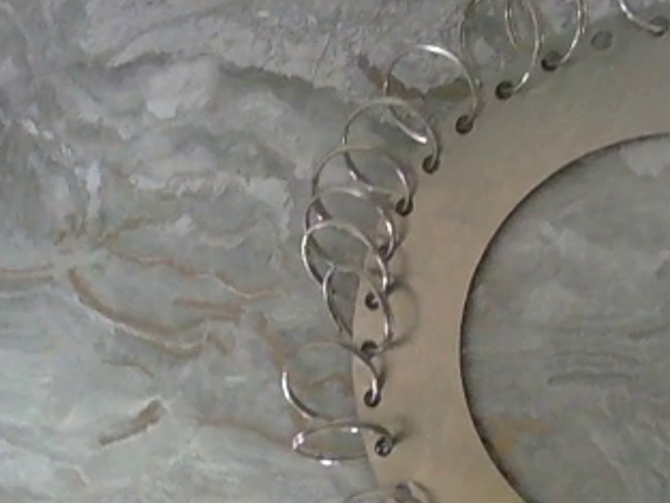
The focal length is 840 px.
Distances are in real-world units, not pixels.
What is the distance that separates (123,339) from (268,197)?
0.059 metres

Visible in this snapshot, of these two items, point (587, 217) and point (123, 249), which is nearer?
point (587, 217)

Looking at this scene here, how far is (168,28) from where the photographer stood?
0.787 feet

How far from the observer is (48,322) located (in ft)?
0.811

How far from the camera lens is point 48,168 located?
255 mm

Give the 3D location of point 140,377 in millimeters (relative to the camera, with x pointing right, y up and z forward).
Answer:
(-53, -35, 228)

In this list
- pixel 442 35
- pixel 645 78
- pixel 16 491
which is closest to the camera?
pixel 645 78

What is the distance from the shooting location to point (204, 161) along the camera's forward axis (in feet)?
0.747

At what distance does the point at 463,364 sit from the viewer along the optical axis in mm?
186

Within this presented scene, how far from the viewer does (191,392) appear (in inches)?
8.64

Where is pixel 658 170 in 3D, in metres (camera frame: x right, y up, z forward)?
(0.067, 0.017, 0.171)

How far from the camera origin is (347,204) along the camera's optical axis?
0.205 m

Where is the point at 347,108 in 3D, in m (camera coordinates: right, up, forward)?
(0.003, 0.035, 0.209)

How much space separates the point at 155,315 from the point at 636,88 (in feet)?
0.440

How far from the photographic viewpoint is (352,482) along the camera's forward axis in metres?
0.194

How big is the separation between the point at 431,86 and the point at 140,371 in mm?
108

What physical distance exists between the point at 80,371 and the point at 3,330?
34 millimetres

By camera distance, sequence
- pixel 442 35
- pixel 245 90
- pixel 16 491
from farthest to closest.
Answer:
pixel 16 491 > pixel 245 90 > pixel 442 35

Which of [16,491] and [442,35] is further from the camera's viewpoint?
[16,491]

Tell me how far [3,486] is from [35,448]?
17mm

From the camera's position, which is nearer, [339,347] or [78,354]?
[339,347]

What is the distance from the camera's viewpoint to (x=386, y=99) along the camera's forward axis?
0.622 feet

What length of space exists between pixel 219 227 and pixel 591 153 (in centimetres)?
9.7
